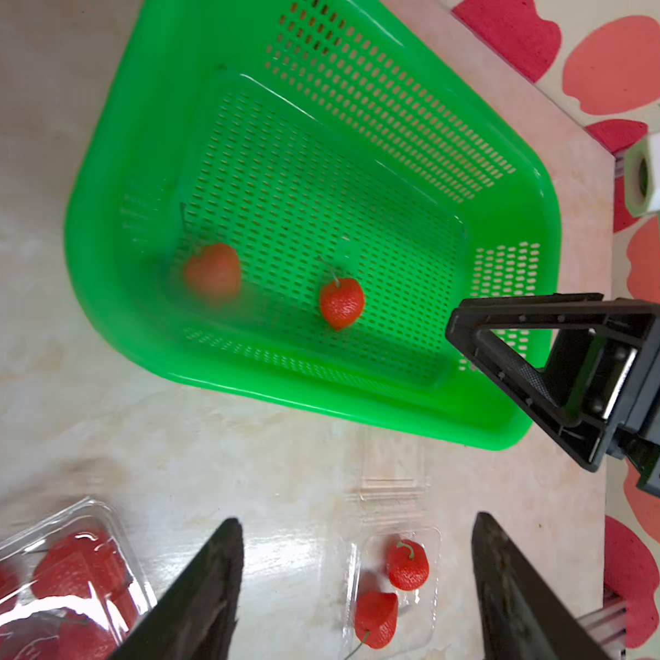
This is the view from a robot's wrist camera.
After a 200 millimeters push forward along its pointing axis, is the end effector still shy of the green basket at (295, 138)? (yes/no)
yes
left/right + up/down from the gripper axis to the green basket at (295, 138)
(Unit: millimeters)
left: 51 millimeters, up: 78 millimeters
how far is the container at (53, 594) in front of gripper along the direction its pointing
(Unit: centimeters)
5.6 centimeters
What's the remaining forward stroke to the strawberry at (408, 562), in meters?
0.147 meters
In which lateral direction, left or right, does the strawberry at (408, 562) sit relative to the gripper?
right
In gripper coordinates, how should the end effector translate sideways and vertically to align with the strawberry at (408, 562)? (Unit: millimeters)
right: 50 millimeters, down: 246 millimeters
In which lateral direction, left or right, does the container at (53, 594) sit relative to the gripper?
left
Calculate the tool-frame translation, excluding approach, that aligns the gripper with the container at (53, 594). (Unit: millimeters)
left: 165 millimeters, down: 128 millimeters
